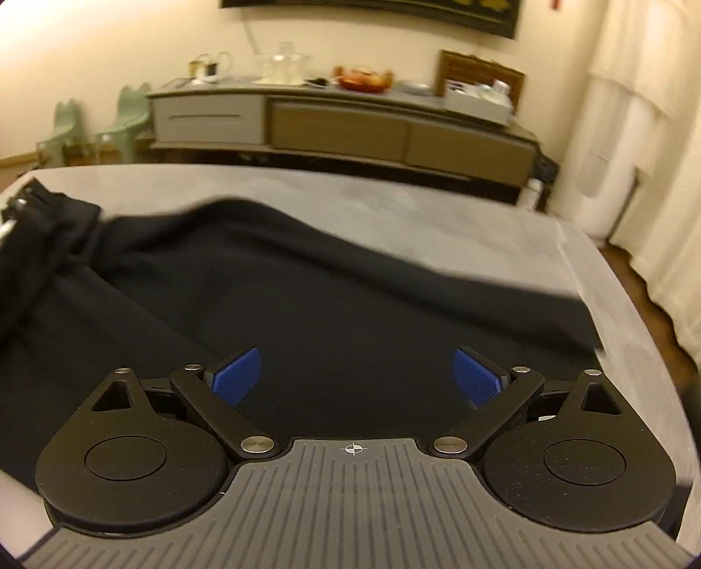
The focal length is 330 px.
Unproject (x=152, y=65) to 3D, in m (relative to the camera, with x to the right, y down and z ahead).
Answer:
(-1.199, -1.249, 1.305)

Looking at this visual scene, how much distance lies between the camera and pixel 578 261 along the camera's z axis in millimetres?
405

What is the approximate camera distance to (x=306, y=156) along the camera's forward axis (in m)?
1.35

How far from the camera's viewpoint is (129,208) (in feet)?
1.20

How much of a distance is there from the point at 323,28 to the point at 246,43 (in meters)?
0.41

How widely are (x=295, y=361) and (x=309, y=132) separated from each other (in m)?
1.22

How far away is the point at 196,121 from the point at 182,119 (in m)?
0.08

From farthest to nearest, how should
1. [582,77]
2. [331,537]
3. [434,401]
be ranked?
[582,77] > [434,401] > [331,537]

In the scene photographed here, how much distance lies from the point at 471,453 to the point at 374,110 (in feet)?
4.35

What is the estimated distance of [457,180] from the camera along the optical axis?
132.3 centimetres

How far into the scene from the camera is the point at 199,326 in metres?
0.25

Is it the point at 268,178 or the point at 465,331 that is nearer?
the point at 465,331

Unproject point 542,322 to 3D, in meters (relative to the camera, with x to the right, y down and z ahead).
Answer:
(0.181, 0.042, 0.280)

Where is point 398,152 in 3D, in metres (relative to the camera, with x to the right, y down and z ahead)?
(0.167, -0.524, 1.261)

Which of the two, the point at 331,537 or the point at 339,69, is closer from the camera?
the point at 331,537

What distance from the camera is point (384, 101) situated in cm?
115.1

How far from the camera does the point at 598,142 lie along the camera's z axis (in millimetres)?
1114

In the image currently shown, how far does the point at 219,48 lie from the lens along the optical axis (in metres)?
1.29

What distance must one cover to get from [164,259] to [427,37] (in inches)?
62.52

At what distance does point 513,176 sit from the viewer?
1.26 m

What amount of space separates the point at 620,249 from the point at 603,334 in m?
1.67

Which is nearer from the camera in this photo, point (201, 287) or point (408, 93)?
point (201, 287)

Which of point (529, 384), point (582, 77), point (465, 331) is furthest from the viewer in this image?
point (582, 77)
